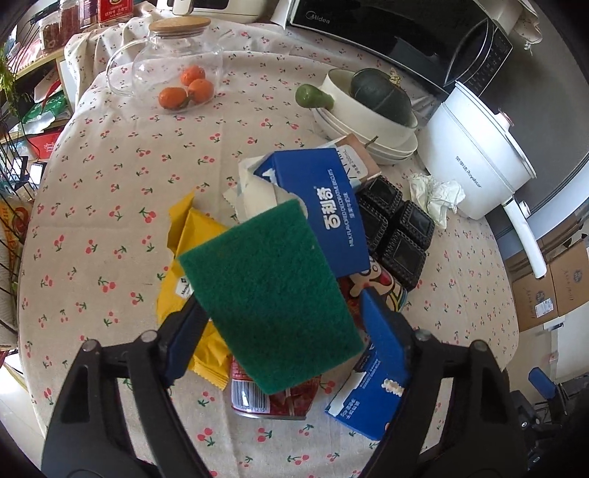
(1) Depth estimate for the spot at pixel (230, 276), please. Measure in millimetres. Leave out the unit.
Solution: 91
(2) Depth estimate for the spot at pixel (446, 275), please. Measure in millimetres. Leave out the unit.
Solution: 238
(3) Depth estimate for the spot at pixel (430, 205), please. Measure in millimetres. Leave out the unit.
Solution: 247
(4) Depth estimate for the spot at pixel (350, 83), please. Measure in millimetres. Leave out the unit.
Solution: 285
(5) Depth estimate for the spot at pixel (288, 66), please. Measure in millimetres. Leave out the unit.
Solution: 331
